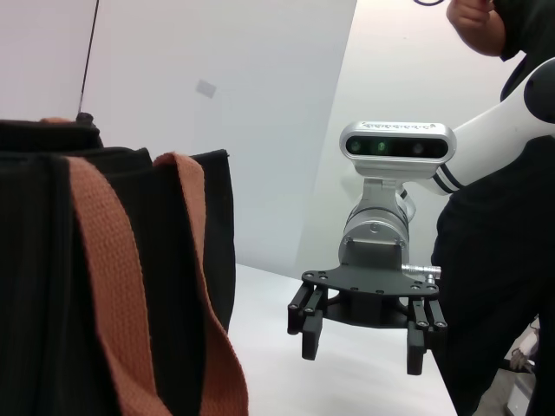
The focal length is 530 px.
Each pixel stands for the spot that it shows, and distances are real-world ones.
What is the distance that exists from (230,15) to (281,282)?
44.2 cm

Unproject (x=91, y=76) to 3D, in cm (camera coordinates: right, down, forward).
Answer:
(-29.8, -22.2, 88.2)

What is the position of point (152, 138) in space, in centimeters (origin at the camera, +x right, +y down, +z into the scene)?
(-20.3, -12.3, 89.9)

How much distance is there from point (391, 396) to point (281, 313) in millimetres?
212

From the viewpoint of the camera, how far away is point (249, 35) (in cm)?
85.7

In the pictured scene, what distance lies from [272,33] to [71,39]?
0.312 m

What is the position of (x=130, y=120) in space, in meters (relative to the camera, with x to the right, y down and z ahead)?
(-0.238, -0.151, 0.895)

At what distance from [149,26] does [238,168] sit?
27.1cm

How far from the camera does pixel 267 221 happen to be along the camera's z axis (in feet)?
2.993

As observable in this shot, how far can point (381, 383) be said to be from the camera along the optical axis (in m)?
0.573

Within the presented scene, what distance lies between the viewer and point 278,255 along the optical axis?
36.32 inches

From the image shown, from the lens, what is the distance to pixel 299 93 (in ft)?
2.851

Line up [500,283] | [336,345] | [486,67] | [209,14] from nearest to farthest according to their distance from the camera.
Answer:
1. [336,345]
2. [209,14]
3. [500,283]
4. [486,67]

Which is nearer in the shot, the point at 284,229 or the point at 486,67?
the point at 284,229

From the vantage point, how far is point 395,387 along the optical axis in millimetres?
572

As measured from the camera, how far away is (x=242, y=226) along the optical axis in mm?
915

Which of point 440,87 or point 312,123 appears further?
point 440,87

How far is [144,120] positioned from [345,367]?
535mm

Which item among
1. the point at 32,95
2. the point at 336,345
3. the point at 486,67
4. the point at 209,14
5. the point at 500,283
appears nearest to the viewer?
the point at 336,345

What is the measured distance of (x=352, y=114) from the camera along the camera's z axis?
1.792 metres

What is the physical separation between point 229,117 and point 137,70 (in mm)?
169

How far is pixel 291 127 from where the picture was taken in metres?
0.881

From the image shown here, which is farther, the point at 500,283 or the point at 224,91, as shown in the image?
the point at 500,283
